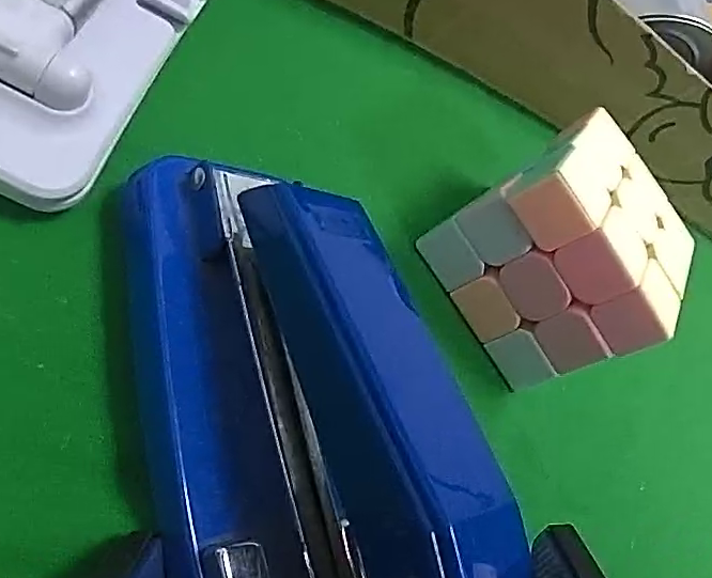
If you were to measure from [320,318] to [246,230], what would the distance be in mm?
33

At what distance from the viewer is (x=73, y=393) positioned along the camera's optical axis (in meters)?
0.132

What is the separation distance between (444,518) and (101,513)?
72mm

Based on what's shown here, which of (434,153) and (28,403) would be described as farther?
(434,153)

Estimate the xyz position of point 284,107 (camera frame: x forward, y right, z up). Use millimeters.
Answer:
(202, -22, 58)

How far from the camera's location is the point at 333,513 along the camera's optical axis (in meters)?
0.126

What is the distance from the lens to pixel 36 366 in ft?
0.425

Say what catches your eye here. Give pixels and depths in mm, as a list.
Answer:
- white folded phone stand [21, 49]: 137 mm
- blue stapler [331, 393]: 127 mm
- pastel puzzle cube [566, 286]: 188 mm

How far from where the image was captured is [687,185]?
13.32 inches

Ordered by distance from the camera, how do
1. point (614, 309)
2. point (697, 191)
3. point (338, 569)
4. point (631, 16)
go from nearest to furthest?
point (338, 569) → point (614, 309) → point (631, 16) → point (697, 191)

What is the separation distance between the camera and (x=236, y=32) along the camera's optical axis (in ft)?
0.667

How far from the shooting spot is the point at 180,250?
14.8 cm

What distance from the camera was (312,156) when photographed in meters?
0.200

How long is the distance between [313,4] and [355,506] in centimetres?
18.9

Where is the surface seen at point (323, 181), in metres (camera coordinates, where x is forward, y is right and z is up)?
(0.199, -0.010, 0.033)

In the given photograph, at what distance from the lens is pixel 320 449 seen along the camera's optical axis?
0.418 ft

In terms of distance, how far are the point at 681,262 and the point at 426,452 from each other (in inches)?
5.22

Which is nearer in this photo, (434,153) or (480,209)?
(480,209)
